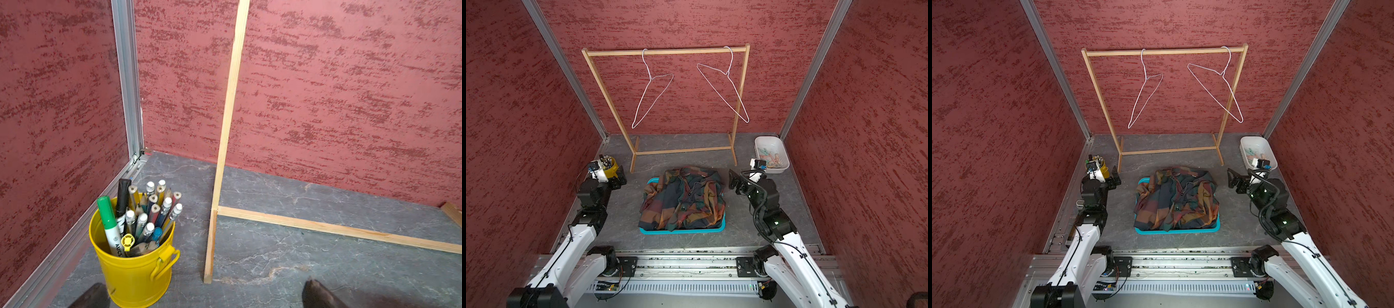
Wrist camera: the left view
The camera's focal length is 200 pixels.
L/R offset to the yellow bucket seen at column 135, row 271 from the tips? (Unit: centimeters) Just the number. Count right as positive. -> -7.4
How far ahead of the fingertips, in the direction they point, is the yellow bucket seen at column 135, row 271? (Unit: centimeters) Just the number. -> 8.6
